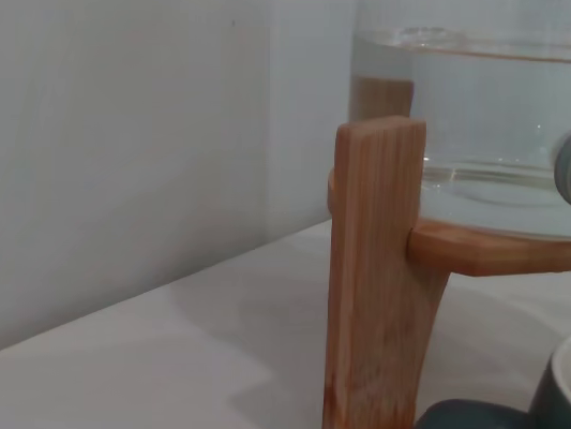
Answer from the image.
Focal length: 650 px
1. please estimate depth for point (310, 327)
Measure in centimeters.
Point (310, 327) lies at roughly 37.0cm from the camera.
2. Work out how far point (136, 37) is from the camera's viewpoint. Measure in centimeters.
Point (136, 37) sits 35.9cm from the camera.
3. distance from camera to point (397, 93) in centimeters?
The estimated depth of point (397, 93) from the camera is 24.6cm.
